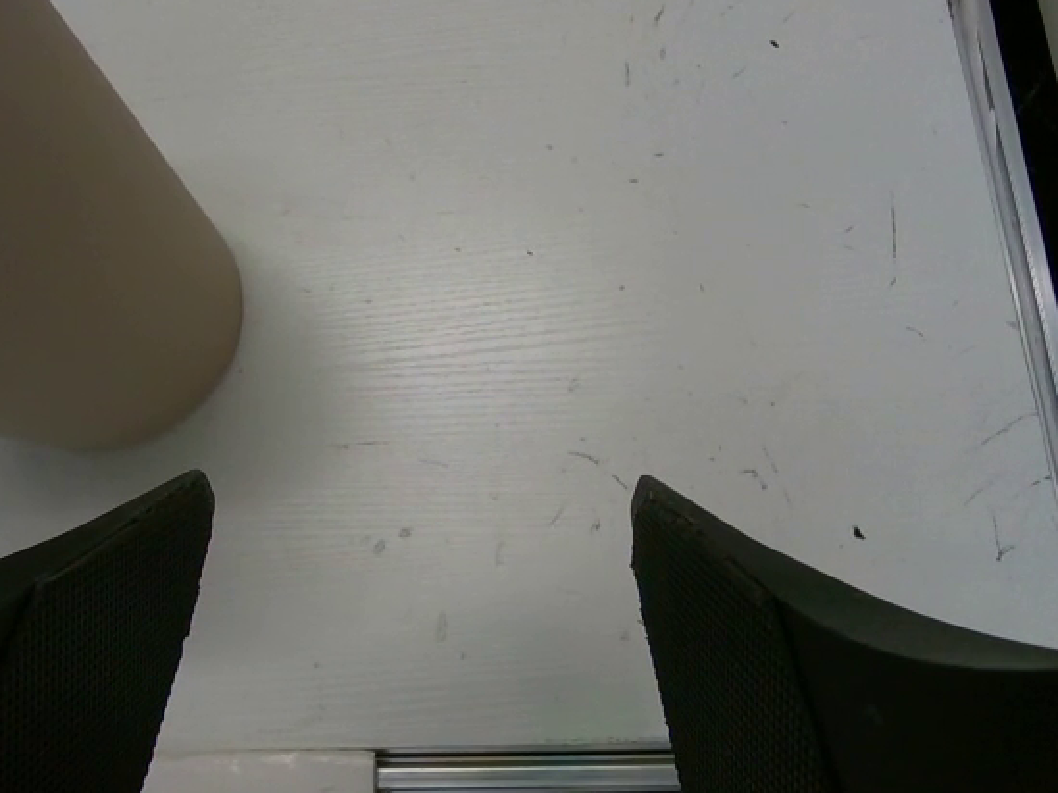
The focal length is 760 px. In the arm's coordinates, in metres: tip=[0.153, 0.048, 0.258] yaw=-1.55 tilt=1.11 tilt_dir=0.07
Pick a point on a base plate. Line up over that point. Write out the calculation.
Base plate: at (528, 784)
Where the gripper would land: (489, 548)
Gap right in the picture: about 0.018 m
Gap up in the picture: about -0.113 m
Picture right, in the arm's axes = (cos(yaw), sin(yaw)) = (cos(-1.55), sin(-1.55)) = (0.021, -1.000)
Picture up, in the arm's axes = (-sin(yaw), cos(yaw)) = (1.000, 0.021)
Move = gap right * picture right + gap up * picture up = 0.018 * (0.021, -1.000) + (-0.113) * (1.000, 0.021) = (-0.113, -0.020) m
Target = tip + move = (0.153, 0.048) + (-0.113, -0.020) = (0.040, 0.028) m
Length of the move = sqrt((-0.113)^2 + (-0.020)^2) = 0.115 m
Lined up before moving (within 0.02 m)? 0.115 >= 0.02, so no
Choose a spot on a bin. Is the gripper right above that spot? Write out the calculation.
Bin: at (29, 283)
Where the gripper would land: (489, 548)
Gap right in the picture: about -0.143 m
Gap up in the picture: about 0.079 m
Picture right, in the arm's axes = (cos(yaw), sin(yaw)) = (cos(-1.55), sin(-1.55)) = (0.021, -1.000)
Picture up, in the arm's axes = (-sin(yaw), cos(yaw)) = (1.000, 0.021)
Move = gap right * picture right + gap up * picture up = -0.143 * (0.021, -1.000) + 0.079 * (1.000, 0.021) = (0.076, 0.145) m
Target = tip + move = (0.153, 0.048) + (0.076, 0.145) = (0.229, 0.193) m
Length of the move = sqrt(0.076^2 + 0.145^2) = 0.164 m
Lined up (within 0.02 m)? 0.164 >= 0.02, so no
